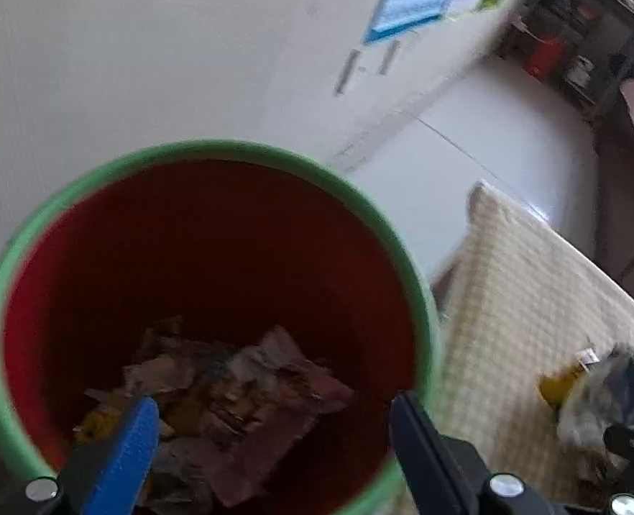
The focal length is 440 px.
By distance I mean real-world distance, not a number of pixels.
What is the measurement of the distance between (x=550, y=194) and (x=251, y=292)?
135.0cm

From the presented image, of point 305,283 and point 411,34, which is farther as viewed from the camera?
point 411,34

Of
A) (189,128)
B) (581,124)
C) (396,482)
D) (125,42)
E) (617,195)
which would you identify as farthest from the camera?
(581,124)

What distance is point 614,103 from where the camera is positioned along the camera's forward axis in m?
1.91

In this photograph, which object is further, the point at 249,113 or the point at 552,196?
the point at 552,196

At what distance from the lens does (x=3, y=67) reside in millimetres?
191

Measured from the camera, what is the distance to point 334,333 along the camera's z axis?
0.32 m

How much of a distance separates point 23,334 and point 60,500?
0.558 feet

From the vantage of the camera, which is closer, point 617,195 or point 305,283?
point 305,283

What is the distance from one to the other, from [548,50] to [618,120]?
598mm

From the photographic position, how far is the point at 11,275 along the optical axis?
18.1cm

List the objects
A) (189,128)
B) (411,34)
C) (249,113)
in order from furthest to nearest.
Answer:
(411,34) > (249,113) > (189,128)

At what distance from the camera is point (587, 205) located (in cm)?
143.0

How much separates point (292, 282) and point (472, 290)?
5.31 inches

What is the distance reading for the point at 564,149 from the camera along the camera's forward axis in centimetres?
165.9

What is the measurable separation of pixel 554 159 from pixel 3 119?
177.6 centimetres

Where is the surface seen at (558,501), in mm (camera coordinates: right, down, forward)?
(164, 155, 227)

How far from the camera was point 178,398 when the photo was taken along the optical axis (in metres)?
0.33

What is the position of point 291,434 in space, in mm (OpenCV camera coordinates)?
(-17, 125, 296)

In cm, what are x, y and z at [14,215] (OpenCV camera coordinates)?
(-22.2, -3.5, 27.1)

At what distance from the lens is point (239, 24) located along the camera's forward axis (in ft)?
1.19

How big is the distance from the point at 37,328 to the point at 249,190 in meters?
0.16

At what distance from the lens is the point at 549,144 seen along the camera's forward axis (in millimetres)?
1613
